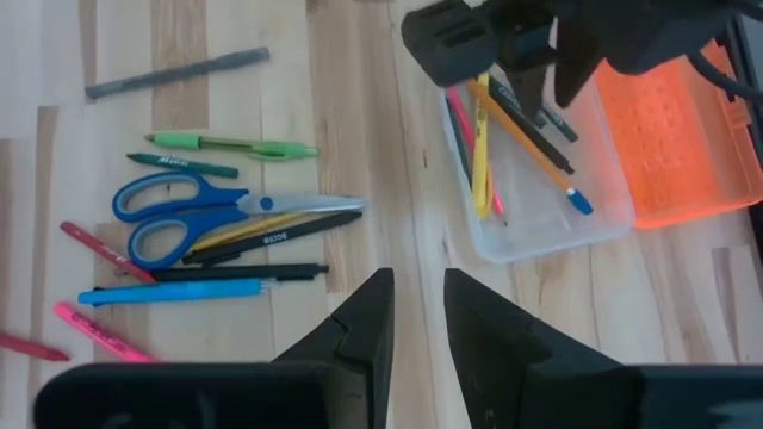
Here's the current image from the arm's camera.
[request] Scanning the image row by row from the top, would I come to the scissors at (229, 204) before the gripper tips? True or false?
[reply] True.
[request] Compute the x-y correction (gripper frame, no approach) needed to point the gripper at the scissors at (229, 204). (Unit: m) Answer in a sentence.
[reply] To line the gripper up with the scissors at (229, 204) in its own frame, it should move 0.132 metres to the left and 0.043 metres down.
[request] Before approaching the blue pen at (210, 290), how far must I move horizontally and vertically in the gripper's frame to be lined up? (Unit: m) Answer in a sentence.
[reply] To center the blue pen at (210, 290) on the tool axis, the gripper moves 0.142 metres to the left and 0.100 metres down.
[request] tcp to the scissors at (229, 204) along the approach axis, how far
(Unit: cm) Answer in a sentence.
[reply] The approach-axis offset between the TCP and the scissors at (229, 204) is 19.6 centimetres.
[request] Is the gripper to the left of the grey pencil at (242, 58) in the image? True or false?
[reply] False
